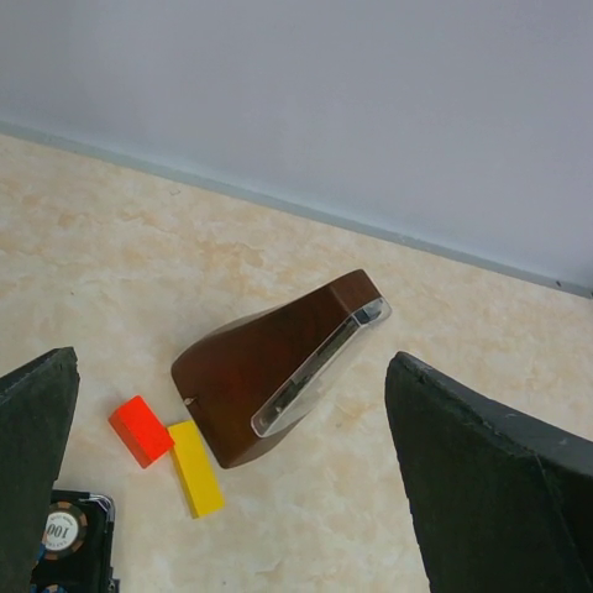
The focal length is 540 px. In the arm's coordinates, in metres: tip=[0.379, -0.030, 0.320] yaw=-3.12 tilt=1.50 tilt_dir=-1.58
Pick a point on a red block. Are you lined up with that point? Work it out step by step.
Red block: pixel (142, 433)
Spot straight below the gripper: (62, 545)
Offset right in the picture ≈ 0.047 m
Offset up in the picture ≈ 0.086 m
Picture right, in the arm's axes = (cos(yaw), sin(yaw)) = (cos(-3.12), sin(-3.12)) = (-1.000, -0.022)
Picture up, in the arm's axes = (-sin(yaw), cos(yaw)) = (0.022, -1.000)
Move = offset right · picture right + offset up · picture up = 0.047 · (-1.000, -0.022) + 0.086 · (0.022, -1.000) = (-0.045, -0.087) m
New position = tip + move = (0.379, -0.030) + (-0.045, -0.087) = (0.334, -0.117) m
Distance to move = √((-0.045)² + (-0.087)²) = 0.098 m
Lined up (within 0.02 m)? 0.098 ≥ 0.02, so no
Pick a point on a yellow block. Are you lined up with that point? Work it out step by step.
Yellow block: pixel (197, 476)
Spot straight below the gripper: (62, 545)
Offset right in the picture ≈ 0.099 m
Offset up in the picture ≈ 0.063 m
Picture right, in the arm's axes = (cos(yaw), sin(yaw)) = (cos(-3.12), sin(-3.12)) = (-1.000, -0.022)
Picture up, in the arm's axes = (-sin(yaw), cos(yaw)) = (0.022, -1.000)
Move = offset right · picture right + offset up · picture up = 0.099 · (-1.000, -0.022) + 0.063 · (0.022, -1.000) = (-0.098, -0.065) m
New position = tip + move = (0.379, -0.030) + (-0.098, -0.065) = (0.281, -0.095) m
Distance to move = √((-0.098)² + (-0.065)²) = 0.118 m
Lined up (within 0.02 m)? 0.118 ≥ 0.02, so no
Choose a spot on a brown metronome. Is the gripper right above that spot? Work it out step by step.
Brown metronome: pixel (255, 373)
Spot straight below the gripper: (62, 545)
Offset right in the picture ≈ 0.110 m
Offset up in the picture ≈ 0.116 m
Picture right, in the arm's axes = (cos(yaw), sin(yaw)) = (cos(-3.12), sin(-3.12)) = (-1.000, -0.022)
Picture up, in the arm's axes = (-sin(yaw), cos(yaw)) = (0.022, -1.000)
Move = offset right · picture right + offset up · picture up = 0.110 · (-1.000, -0.022) + 0.116 · (0.022, -1.000) = (-0.107, -0.118) m
New position = tip + move = (0.379, -0.030) + (-0.107, -0.118) = (0.272, -0.148) m
Distance to move = √((-0.107)² + (-0.118)²) = 0.159 m
Lined up (within 0.02 m)? 0.159 ≥ 0.02, so no
